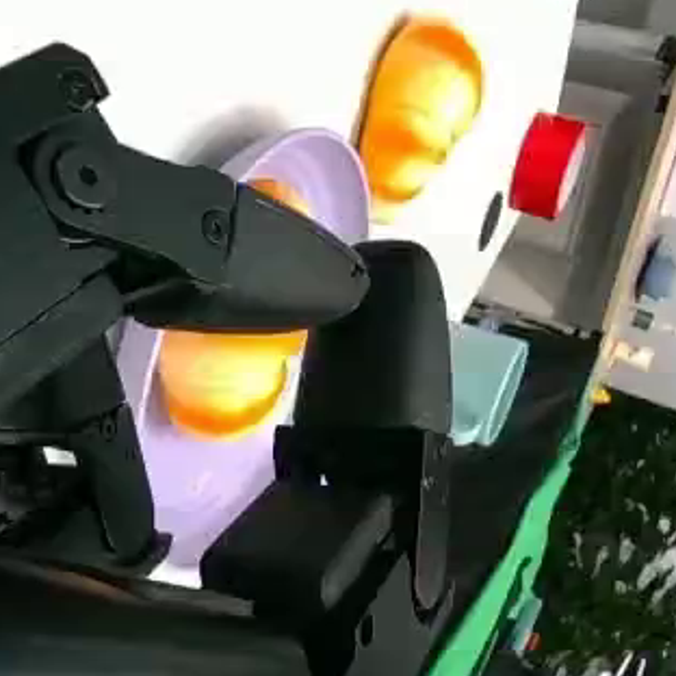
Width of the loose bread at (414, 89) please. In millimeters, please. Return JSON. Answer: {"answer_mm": 58}
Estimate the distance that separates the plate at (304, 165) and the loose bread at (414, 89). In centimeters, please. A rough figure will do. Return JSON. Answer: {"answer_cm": 10}
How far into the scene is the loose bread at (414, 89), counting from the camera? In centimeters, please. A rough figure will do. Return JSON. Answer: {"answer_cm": 42}
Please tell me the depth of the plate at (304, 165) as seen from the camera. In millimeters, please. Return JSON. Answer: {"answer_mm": 361}
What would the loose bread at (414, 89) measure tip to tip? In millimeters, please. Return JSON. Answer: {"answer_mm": 97}
